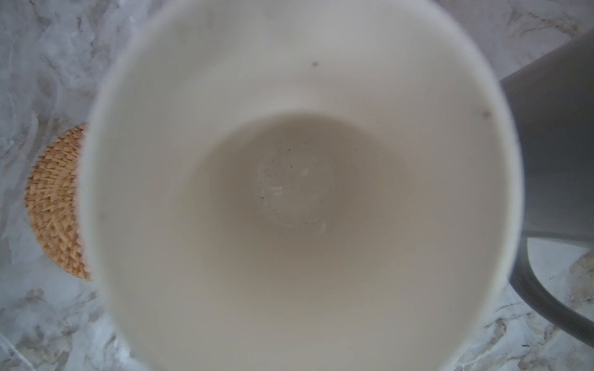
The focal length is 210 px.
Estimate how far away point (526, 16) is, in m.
0.155
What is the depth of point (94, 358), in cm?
15.5
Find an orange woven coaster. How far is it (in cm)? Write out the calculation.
Pixel: (58, 206)
Opposite edges: (54, 141), (58, 265)
Apparent size = √((58 - 54)² + (265 - 141)²) = 124 px
Actual size ≈ 8.3 cm
Distance = focal length × actual size / apparent size = 210 × 8.3 / 124 = 14.1 cm
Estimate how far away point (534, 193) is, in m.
0.078
